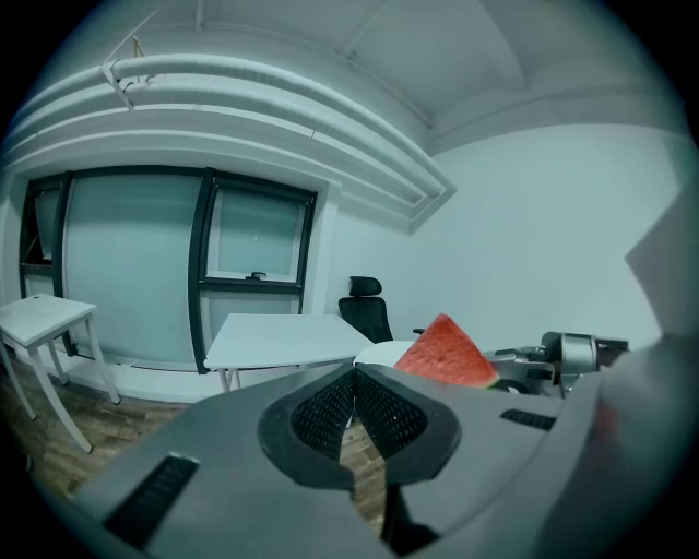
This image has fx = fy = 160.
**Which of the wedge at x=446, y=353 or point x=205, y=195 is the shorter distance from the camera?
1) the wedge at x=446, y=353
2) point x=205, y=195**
1

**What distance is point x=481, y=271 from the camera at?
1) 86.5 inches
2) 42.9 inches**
2

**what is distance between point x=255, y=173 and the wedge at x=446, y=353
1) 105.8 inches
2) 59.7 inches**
2

